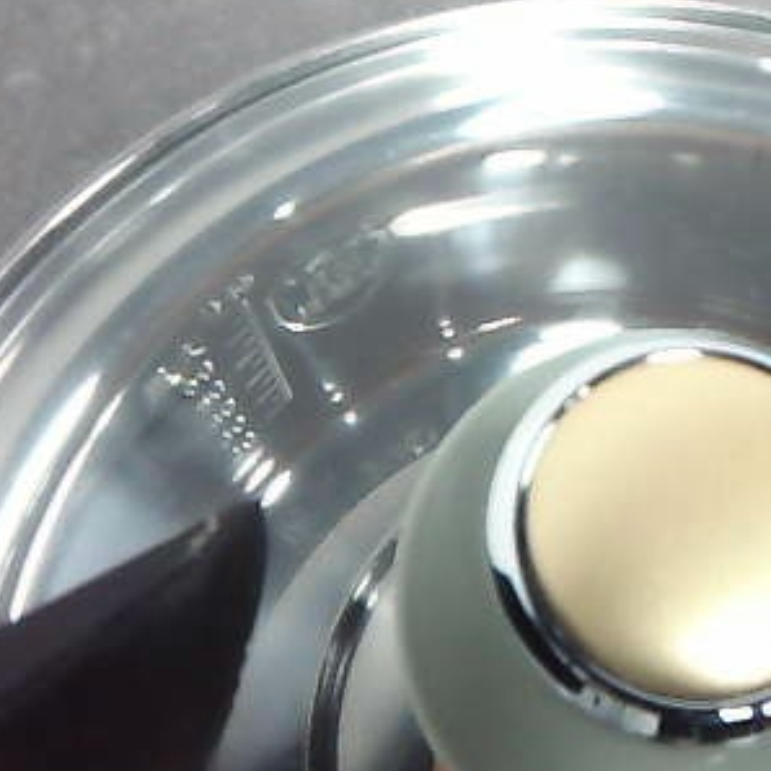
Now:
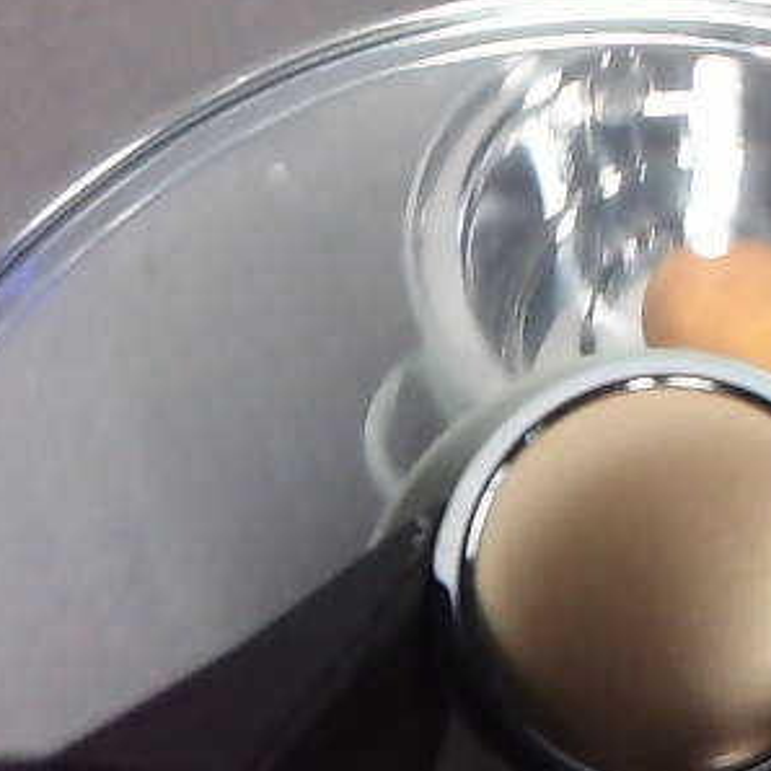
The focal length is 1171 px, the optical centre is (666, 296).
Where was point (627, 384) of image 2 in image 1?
moved
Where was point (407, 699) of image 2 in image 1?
on the gripper
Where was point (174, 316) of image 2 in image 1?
out of view
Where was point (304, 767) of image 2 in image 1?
on the gripper
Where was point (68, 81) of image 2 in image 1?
out of view
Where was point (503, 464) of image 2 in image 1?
moved
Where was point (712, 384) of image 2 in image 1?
moved
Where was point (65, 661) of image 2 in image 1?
out of view
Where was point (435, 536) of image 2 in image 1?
on the gripper
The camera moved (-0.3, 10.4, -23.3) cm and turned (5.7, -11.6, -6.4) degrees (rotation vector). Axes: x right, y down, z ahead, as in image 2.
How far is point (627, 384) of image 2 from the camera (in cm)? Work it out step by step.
Match in image 1: it moved, so can't triangulate
Depth ≈ 11.5 cm
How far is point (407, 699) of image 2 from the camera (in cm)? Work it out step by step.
Match in image 1: it moves with the camera, so can't triangulate
Depth ≈ 10.8 cm
